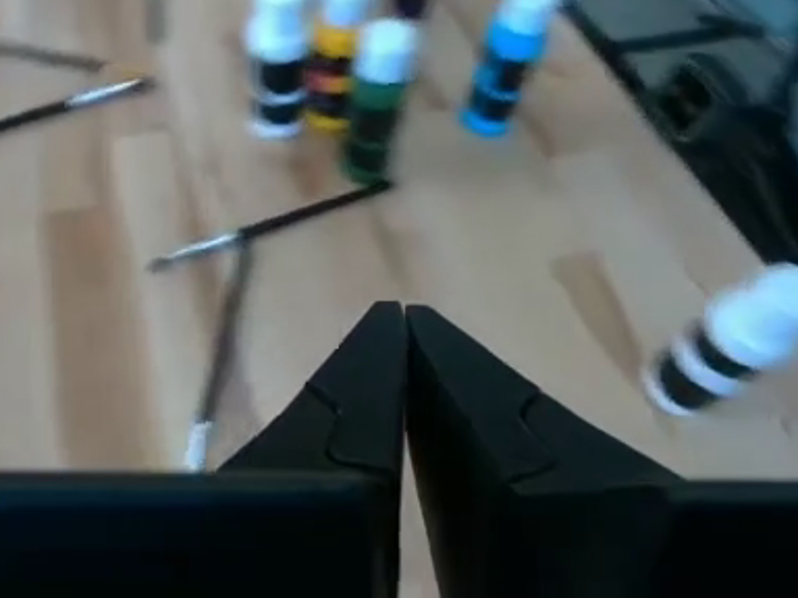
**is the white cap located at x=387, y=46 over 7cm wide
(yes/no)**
No

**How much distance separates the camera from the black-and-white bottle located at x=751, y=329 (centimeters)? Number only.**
28.2

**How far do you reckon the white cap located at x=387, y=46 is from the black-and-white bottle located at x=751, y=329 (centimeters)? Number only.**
20.8

